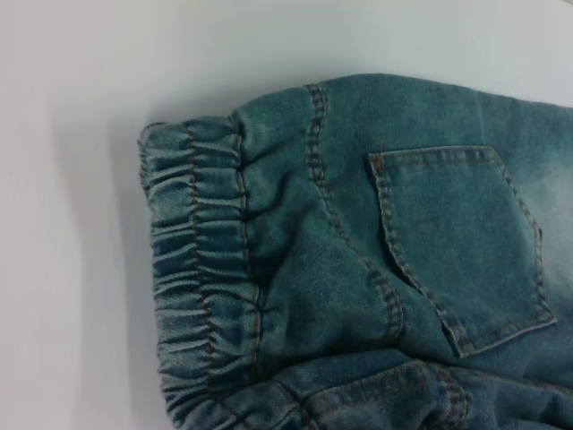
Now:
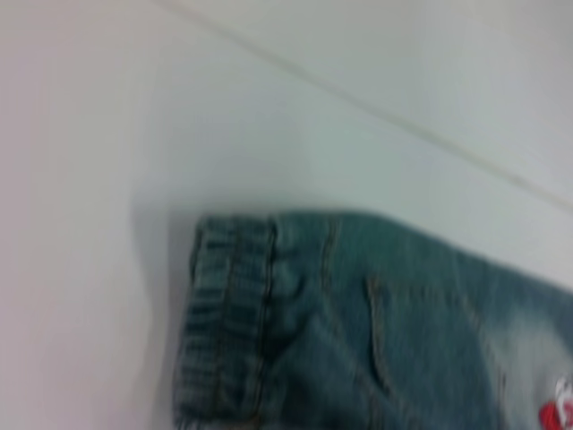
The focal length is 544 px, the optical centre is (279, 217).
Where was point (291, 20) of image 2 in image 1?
out of view
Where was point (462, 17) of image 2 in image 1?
out of view
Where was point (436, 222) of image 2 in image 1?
[449, 60]
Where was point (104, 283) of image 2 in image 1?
[26, 169]
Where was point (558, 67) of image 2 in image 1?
out of view
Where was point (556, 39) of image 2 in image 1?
out of view
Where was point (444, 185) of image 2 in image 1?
[460, 14]
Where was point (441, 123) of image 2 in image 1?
out of view
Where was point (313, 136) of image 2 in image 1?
out of view
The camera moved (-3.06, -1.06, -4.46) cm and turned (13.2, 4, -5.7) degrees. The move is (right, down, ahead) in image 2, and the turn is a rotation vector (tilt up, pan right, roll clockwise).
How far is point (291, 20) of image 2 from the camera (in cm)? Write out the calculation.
In image 1: out of view, so can't triangulate
Depth by eye ~ 39.4 cm
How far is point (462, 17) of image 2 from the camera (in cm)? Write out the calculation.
In image 1: out of view, so can't triangulate
Depth by eye ~ 58.2 cm
